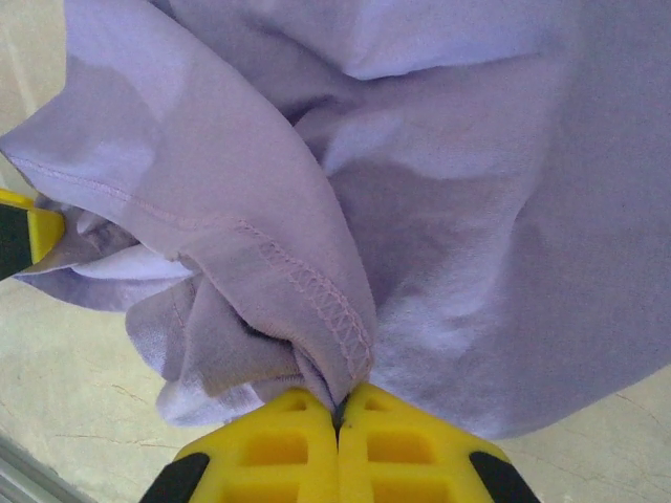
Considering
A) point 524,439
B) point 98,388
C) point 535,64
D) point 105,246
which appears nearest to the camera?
point 535,64

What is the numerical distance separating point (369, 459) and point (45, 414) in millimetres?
352

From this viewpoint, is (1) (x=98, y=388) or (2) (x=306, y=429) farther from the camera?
(1) (x=98, y=388)

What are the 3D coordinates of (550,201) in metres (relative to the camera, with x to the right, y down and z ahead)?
(0.089, -0.021, 0.165)

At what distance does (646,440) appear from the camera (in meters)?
0.181

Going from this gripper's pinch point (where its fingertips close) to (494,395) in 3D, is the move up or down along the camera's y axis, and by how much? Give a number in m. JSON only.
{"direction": "down", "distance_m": 0.026}

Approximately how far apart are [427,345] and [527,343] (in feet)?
0.136

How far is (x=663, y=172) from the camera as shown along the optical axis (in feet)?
0.505

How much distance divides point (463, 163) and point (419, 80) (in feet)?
0.134

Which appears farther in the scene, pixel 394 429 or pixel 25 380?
pixel 25 380

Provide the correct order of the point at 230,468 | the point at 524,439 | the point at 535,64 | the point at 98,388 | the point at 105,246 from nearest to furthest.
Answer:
the point at 230,468
the point at 535,64
the point at 524,439
the point at 105,246
the point at 98,388

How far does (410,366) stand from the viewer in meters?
0.185

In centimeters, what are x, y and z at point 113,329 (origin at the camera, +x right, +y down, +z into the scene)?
(-15.4, 5.4, 29.0)

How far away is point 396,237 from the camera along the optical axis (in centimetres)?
18.0

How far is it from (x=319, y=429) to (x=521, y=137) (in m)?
0.138

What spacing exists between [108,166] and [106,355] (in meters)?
0.153

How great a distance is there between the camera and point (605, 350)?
6.60 inches

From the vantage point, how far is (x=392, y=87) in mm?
177

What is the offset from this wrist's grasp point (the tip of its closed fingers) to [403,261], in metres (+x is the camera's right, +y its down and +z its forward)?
(0.030, -0.031, 0.086)

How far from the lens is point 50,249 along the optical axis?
267 millimetres

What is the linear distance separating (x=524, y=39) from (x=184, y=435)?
0.287 m

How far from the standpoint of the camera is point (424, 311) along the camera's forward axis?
180 millimetres

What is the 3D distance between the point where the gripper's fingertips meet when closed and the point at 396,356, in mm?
99

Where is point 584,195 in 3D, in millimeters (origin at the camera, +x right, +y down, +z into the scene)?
(101, -23, 163)

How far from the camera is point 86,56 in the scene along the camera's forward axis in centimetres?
21.6

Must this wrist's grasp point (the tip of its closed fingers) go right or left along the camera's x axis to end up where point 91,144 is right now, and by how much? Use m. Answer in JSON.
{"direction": "left", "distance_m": 0.126}

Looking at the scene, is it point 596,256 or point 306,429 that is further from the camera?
point 596,256
